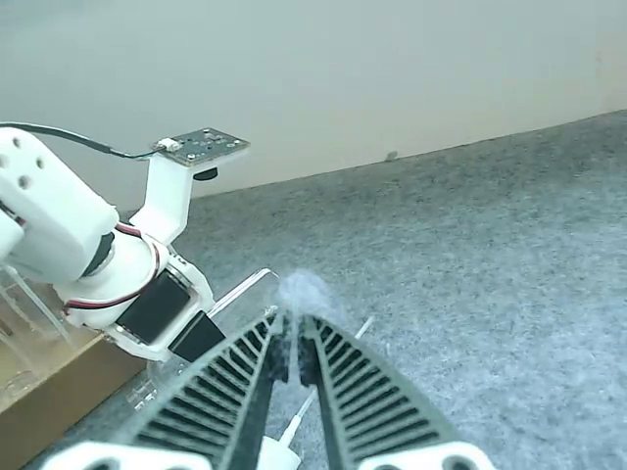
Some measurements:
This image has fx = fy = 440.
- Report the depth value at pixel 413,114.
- approximately 428 mm
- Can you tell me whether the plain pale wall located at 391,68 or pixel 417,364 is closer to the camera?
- pixel 417,364
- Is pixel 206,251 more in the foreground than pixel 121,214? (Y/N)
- Y
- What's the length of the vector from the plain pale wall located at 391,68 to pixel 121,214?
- approximately 335 mm
